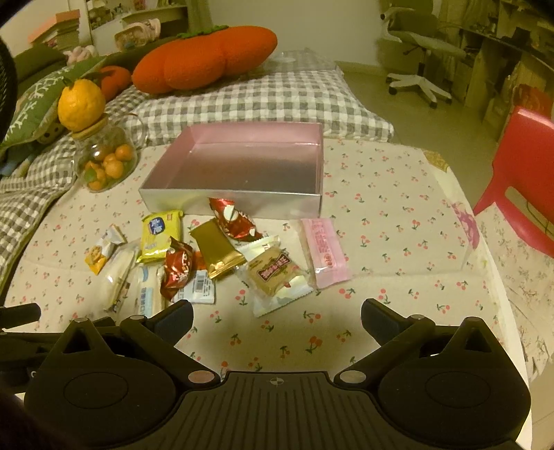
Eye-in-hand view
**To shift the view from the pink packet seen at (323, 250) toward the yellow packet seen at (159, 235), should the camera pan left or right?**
Left

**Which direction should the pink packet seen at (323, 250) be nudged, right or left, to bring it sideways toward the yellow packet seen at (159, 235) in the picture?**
Left

